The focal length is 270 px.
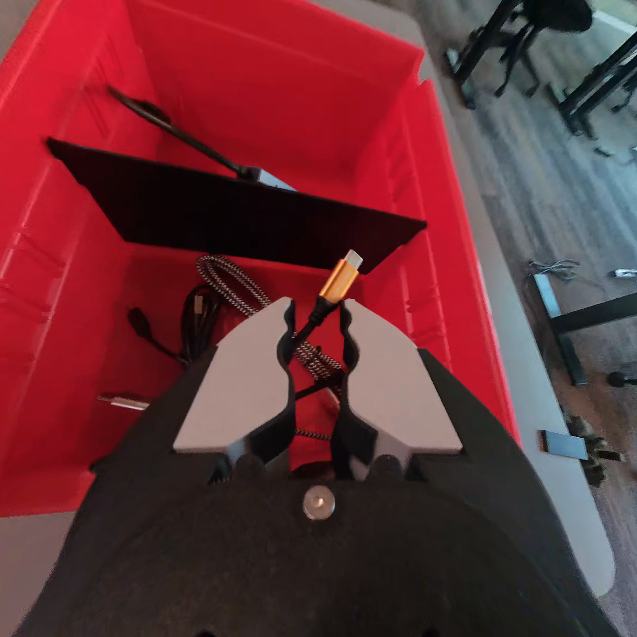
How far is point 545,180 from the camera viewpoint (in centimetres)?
174.9

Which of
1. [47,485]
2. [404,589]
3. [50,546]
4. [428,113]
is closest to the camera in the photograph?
[404,589]

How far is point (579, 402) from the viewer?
121.9cm

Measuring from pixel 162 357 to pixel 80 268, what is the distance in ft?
0.216

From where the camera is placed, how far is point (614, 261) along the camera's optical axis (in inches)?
65.52

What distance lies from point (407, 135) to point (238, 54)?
0.452 feet

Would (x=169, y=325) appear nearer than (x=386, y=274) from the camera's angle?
Yes

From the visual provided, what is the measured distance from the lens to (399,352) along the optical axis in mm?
93

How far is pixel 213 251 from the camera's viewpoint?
0.652 ft

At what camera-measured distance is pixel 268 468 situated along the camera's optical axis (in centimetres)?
15.0

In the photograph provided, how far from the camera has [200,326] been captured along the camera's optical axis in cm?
17.3

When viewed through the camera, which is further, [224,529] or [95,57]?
[95,57]

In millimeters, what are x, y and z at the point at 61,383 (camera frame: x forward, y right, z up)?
(133, -127, -32)

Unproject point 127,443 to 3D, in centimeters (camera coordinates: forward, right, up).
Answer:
(6.4, -4.5, -3.0)

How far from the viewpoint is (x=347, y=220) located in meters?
0.167

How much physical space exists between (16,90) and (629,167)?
11.422 feet

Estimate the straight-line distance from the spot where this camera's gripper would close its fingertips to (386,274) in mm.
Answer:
87

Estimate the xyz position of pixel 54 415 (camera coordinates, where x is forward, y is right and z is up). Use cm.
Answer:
(12.9, -12.7, -4.7)

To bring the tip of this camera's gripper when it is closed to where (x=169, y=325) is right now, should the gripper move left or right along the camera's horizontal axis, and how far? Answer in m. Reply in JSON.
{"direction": "left", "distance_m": 0.102}

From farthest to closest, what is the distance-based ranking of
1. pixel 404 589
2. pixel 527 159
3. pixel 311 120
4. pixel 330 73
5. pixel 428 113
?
pixel 527 159 → pixel 311 120 → pixel 330 73 → pixel 428 113 → pixel 404 589

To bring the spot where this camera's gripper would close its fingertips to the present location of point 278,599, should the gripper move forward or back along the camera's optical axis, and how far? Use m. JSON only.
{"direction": "back", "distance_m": 0.105}

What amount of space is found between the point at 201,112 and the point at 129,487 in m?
0.279

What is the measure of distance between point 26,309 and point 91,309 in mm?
40

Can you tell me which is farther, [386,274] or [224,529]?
[386,274]

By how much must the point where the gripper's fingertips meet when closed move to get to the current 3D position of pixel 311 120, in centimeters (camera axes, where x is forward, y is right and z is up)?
(9.4, -0.6, 16.9)

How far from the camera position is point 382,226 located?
17.2 centimetres

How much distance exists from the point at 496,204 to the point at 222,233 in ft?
5.992
